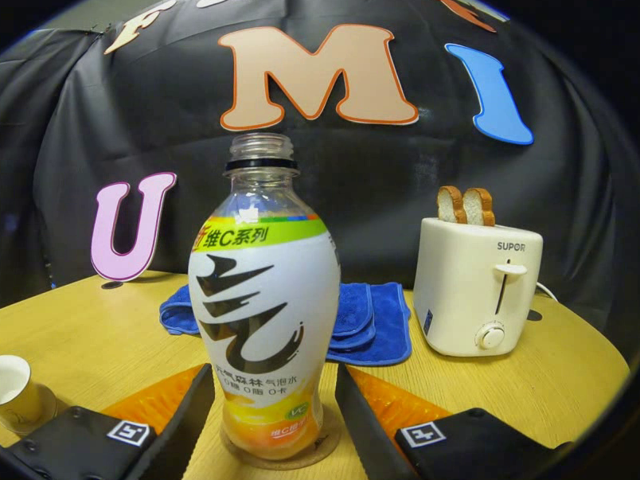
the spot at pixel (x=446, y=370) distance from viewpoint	21.6 cm
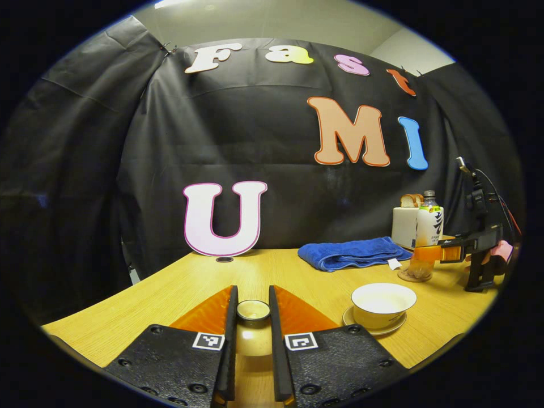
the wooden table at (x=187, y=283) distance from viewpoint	29.3 cm
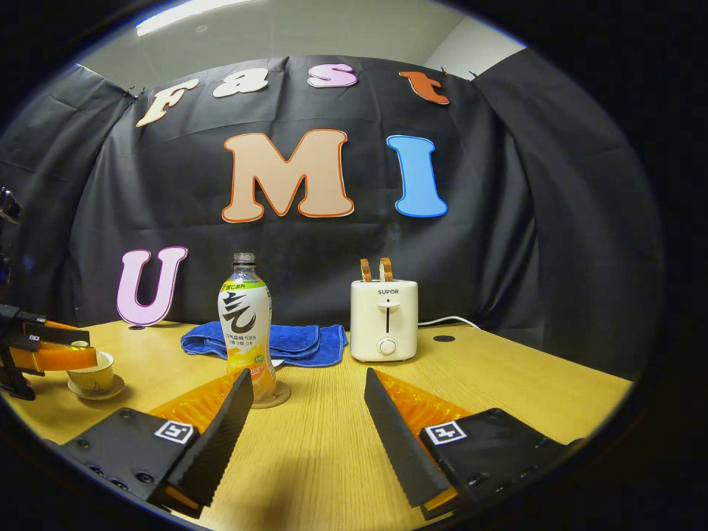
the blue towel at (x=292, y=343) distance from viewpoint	47.5 cm
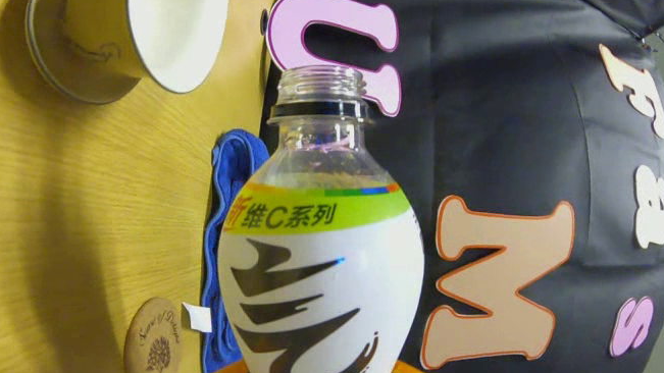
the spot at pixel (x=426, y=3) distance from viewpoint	59.9 cm
